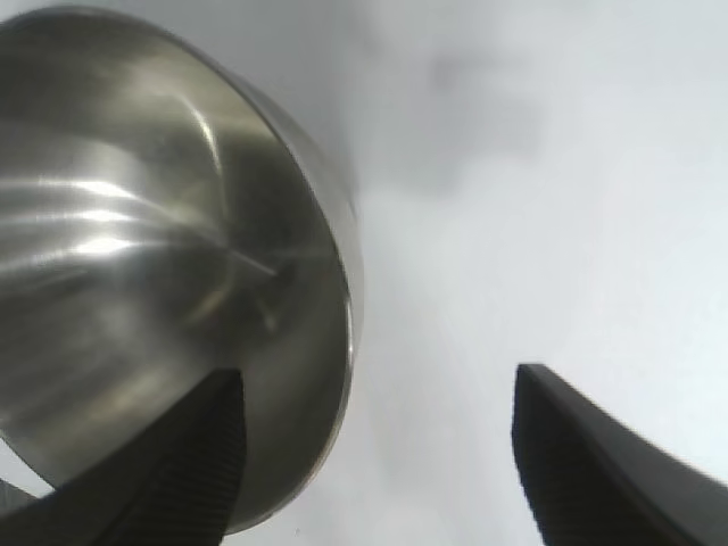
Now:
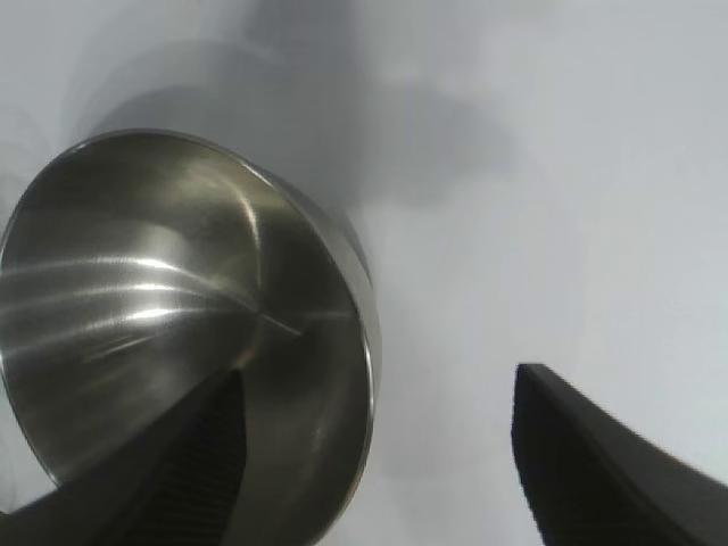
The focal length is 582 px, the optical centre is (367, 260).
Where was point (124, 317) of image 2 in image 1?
[74, 250]
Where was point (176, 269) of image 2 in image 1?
[132, 195]
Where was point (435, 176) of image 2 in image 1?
[432, 93]
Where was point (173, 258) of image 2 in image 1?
[127, 183]
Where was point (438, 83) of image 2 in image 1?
out of view
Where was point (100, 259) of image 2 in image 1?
[42, 182]
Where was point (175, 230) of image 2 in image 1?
[128, 149]
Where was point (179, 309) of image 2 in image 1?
[137, 243]
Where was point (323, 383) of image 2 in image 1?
[299, 328]
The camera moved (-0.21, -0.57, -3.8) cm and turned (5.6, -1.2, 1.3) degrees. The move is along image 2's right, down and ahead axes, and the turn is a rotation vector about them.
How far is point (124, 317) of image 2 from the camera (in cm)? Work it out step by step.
In image 1: (74, 250)
Lens distortion: small
Corrected for the turn = (74, 250) rotated by (-5.6, 1.2, -1.3) degrees = (89, 313)
Parallax in x = 89 - 124 = -35 px
Pixels from centre = 89 - 367 = -278 px
Depth = (focal length * move right - pixels from centre * move ahead) / parallax = (582 * (-0.21) - (-278) * (-3.8)) / (-35) = (-122.22 - 1056.4) / (-35) = -1178.62 / (-35) = 33.7 cm
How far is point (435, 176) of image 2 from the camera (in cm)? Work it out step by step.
In image 1: (432, 93)
Lens distortion: small
Corrected for the turn = (432, 93) rotated by (-5.6, 1.2, -1.3) degrees = (440, 151)
Parallax in y = 151 - 176 = -25 px
Pixels from centre = 151 - 260 = -109 px
Depth = (focal length * move down - pixels from centre * move ahead) / parallax = (582 * (-0.57) - (-109) * (-3.8)) / (-25) = (-331.74 - 414.2) / (-25) = -745.94 / (-25) = 29.8 cm
